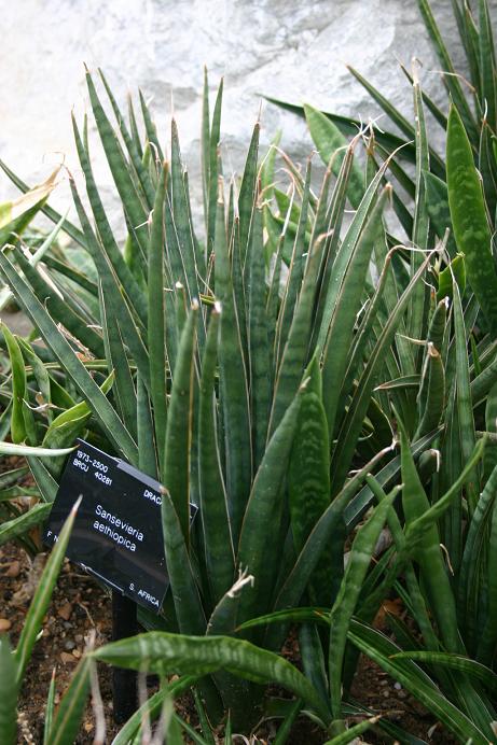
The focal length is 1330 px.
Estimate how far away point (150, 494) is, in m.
0.907
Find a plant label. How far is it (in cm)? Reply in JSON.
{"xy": [113, 523], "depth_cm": 92.5}
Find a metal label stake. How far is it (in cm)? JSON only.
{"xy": [118, 673], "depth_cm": 98.5}
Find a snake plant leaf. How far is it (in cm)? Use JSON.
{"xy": [234, 388], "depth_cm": 89.3}
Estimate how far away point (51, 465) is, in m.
1.017
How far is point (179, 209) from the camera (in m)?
1.027
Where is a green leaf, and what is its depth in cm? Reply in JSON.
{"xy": [209, 660], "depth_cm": 76.8}
